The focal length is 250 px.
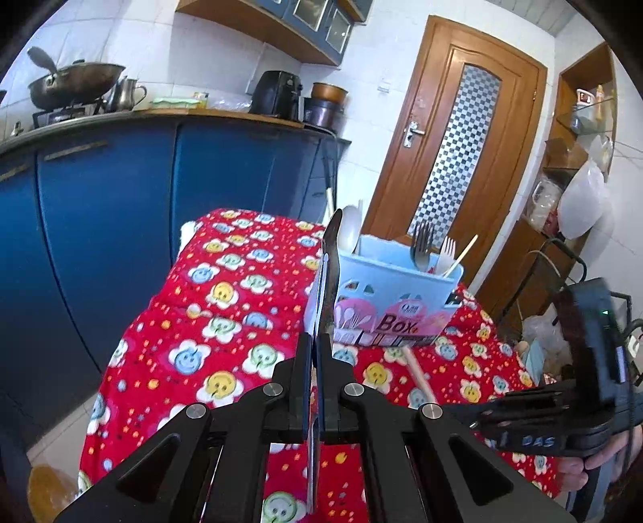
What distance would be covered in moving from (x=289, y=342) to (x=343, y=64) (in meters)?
1.824

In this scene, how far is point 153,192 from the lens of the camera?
0.527 meters

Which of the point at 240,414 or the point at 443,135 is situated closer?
the point at 240,414

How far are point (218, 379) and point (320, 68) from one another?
1.919m

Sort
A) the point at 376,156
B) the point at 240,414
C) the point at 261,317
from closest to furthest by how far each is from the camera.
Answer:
the point at 240,414
the point at 261,317
the point at 376,156

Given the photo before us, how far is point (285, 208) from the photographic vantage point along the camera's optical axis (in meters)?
1.247

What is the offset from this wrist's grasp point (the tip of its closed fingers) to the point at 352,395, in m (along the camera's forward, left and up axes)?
(-0.054, -0.012, -0.005)

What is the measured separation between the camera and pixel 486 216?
1280 millimetres

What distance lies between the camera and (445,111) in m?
1.122

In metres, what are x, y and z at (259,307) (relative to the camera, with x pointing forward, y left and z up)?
(0.312, 0.072, -0.041)

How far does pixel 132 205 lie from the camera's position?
1.587 ft

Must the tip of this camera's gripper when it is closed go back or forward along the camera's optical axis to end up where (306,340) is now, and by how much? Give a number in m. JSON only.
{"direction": "back", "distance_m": 0.019}

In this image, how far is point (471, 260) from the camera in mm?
1431

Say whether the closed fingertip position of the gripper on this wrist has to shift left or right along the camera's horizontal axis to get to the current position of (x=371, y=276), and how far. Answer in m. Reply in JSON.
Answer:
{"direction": "right", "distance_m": 0.054}

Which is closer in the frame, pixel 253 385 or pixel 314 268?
pixel 253 385

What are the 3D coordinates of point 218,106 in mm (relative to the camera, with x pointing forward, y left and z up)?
(862, 438, 756)

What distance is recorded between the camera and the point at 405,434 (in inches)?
2.49

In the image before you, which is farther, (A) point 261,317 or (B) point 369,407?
(A) point 261,317

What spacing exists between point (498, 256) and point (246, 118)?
1.521 metres

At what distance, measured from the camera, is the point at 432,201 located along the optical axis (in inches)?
55.77

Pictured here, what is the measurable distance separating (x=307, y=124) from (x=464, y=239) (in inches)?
48.08

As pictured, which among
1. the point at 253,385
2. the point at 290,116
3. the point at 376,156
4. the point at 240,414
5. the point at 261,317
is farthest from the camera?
the point at 376,156

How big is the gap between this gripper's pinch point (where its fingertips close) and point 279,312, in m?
0.194

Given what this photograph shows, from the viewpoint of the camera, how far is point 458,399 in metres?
0.237

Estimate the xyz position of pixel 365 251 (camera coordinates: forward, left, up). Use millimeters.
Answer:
(293, -60, 29)

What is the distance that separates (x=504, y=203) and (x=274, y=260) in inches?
61.01

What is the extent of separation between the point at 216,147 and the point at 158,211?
10.26 inches
